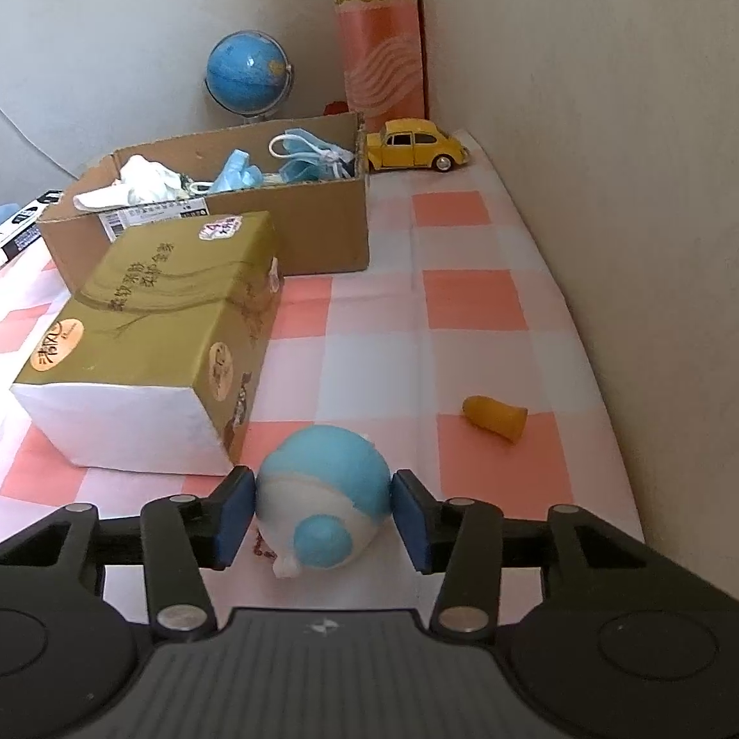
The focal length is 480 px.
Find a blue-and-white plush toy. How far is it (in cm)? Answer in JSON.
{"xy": [324, 486], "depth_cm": 12.4}
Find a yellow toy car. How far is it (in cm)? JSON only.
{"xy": [406, 142], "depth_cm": 39.1}
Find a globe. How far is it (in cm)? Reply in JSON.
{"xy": [250, 75], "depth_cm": 91.8}
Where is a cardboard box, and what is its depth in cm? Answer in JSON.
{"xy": [143, 376], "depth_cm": 16.7}
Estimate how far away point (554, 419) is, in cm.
19.8
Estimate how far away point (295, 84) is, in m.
1.11
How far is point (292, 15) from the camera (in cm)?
97.2
